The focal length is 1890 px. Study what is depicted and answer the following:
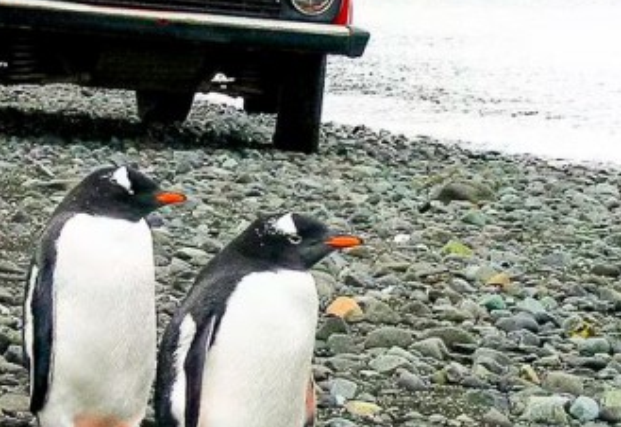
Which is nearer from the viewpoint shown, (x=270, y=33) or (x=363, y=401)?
(x=363, y=401)

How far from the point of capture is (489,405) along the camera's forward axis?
17.9ft

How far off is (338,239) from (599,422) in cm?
165

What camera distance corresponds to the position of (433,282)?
717 centimetres

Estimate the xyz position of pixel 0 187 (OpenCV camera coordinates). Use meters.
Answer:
(-1.41, -0.12, 8.56)

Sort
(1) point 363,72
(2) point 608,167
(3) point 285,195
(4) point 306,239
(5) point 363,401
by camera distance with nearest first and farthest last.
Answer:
(4) point 306,239, (5) point 363,401, (3) point 285,195, (2) point 608,167, (1) point 363,72

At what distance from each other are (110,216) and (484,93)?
13.3 metres

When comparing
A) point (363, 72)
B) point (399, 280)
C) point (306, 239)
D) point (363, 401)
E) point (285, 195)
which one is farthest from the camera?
point (363, 72)

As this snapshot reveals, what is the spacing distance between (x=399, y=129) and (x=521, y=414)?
902 cm

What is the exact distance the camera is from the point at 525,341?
20.6 feet

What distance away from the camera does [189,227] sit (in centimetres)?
792

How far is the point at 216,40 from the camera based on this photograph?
9.48 metres

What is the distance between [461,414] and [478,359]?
588mm

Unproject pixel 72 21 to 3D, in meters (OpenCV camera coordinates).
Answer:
(-1.17, -0.94, 9.26)

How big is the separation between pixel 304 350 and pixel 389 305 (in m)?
2.55

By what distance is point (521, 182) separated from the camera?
10566mm

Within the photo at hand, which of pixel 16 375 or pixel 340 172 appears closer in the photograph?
pixel 16 375

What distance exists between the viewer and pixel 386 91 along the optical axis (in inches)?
687

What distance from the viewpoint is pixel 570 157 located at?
13.0 metres

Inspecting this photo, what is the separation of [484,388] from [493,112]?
34.6 feet

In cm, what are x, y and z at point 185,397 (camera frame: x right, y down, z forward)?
(-27, 40, 410)

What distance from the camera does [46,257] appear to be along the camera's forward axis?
4526mm

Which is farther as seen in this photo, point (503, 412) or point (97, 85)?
point (97, 85)
